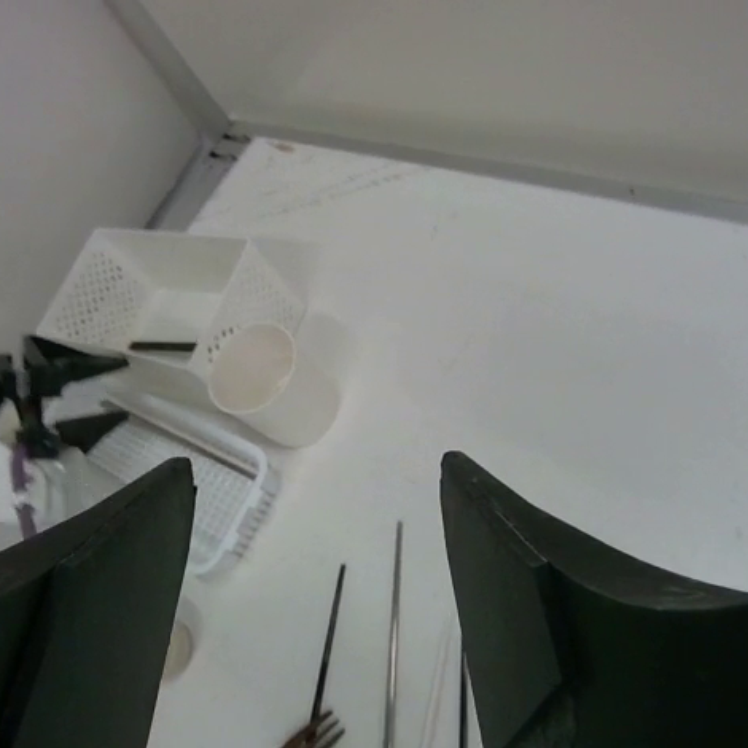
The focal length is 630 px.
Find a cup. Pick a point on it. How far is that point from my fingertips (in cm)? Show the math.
Where the fingertips would meet: pixel (316, 467), depth ≈ 14.9 cm
Cup: pixel (263, 381), depth ≈ 51.5 cm
Forward = object depth − fingertip depth = 51.5 − 14.9 = 36.6 cm
Right of the fingertips ≈ -5.6 cm
Down from the fingertips ≈ -2.3 cm
Total distance = √(forward² + right² + down²) = √(36.6² + (-5.6)² + (-2.3)²) = 37.1 cm
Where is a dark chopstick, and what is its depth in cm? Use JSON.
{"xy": [323, 669], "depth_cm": 42.5}
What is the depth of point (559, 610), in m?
0.070
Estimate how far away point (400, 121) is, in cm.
61.2
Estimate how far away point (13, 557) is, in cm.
8.7
